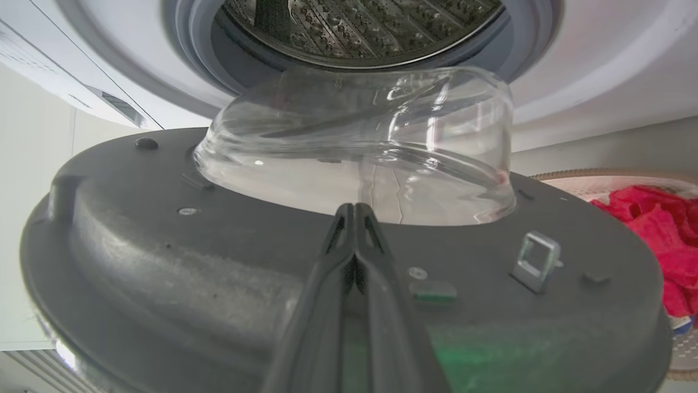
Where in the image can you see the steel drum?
[358, 26]

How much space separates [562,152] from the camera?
1.670ft

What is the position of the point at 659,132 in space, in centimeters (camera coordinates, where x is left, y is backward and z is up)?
(-46.0, -39.5, 9.6)

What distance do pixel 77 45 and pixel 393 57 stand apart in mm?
396

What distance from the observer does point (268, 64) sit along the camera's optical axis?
39.8 centimetres

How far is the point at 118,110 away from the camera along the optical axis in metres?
0.405

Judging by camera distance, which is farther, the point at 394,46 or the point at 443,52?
the point at 394,46

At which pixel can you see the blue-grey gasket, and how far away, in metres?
[204,55], 0.276 metres

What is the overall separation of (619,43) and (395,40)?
0.325 m

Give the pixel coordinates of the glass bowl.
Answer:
[358, 135]

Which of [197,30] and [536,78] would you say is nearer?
[197,30]

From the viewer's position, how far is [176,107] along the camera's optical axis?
1.224 feet

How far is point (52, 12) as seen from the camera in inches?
7.23

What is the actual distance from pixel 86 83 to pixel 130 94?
0.146 feet

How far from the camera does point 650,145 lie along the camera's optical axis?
40.1 centimetres

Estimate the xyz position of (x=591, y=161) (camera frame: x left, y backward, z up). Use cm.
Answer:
(-41.3, -47.0, 6.0)

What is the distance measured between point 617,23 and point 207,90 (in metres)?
0.416

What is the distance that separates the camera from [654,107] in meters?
0.336

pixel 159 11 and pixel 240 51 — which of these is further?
pixel 240 51

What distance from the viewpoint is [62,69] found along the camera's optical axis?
27.9 centimetres
